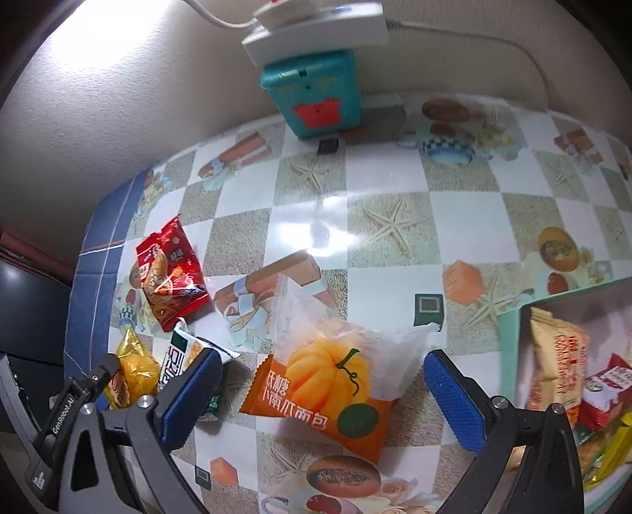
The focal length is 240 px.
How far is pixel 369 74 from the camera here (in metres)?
0.194

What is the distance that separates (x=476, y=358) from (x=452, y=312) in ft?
0.119

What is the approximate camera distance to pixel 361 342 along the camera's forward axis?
0.114 metres

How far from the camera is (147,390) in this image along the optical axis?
16.4 cm

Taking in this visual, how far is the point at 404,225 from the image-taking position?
17.0 centimetres

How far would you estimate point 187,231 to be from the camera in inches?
9.18

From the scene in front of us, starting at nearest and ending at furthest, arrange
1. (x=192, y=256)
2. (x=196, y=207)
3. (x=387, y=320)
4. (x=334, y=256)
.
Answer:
(x=387, y=320) < (x=334, y=256) < (x=192, y=256) < (x=196, y=207)

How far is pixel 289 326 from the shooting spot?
128mm

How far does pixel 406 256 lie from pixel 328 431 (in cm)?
12.3

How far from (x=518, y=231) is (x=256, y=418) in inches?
9.83

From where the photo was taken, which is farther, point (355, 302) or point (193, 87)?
point (193, 87)

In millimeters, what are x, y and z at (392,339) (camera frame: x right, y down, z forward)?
(36, 31, 116)

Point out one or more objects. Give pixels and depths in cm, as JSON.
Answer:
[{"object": "box", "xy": [510, 316], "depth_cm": 10.8}, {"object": "pumpkin bread packet", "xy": [328, 378], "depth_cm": 10.9}]

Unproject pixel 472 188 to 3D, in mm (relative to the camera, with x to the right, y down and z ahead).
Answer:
(125, -75, 161)

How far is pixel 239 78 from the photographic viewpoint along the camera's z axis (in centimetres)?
19.7

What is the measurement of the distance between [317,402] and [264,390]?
34mm

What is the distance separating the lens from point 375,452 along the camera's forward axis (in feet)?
0.360

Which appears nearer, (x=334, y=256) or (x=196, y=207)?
(x=334, y=256)
